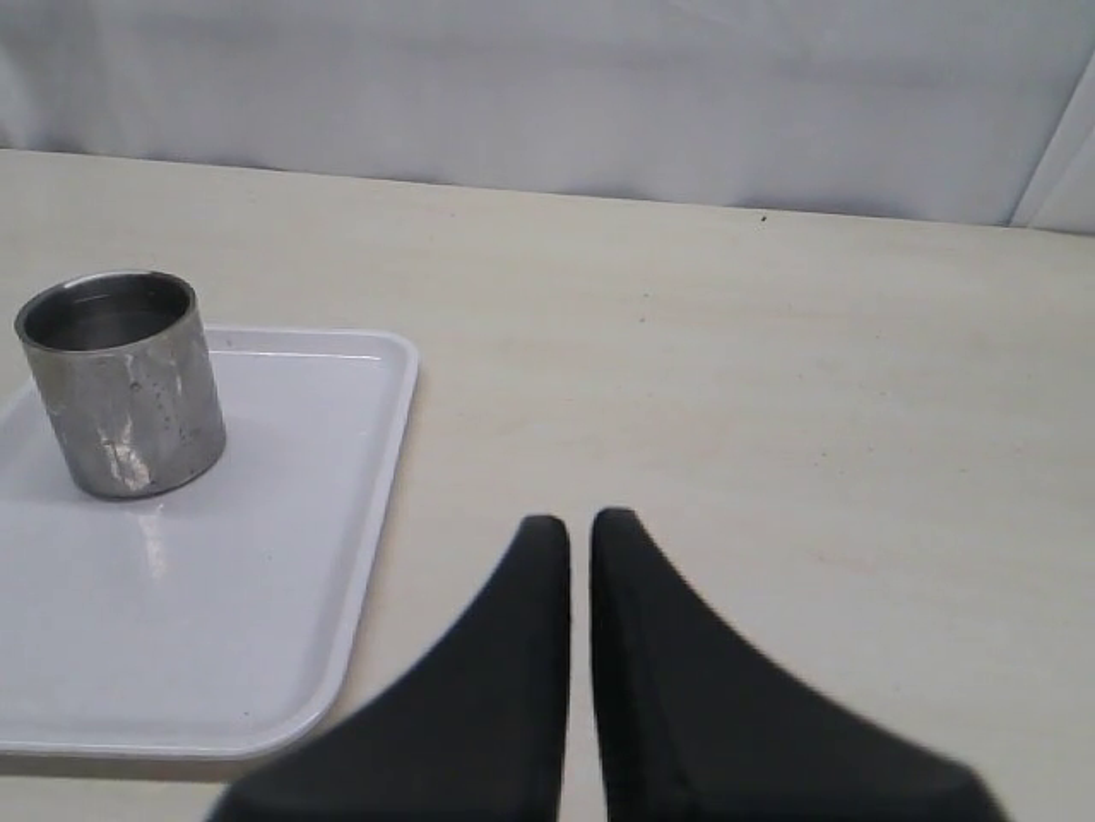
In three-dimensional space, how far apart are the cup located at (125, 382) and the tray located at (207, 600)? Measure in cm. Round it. 10 cm
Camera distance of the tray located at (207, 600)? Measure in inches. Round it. 13 in
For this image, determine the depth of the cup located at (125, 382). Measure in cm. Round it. 36 cm
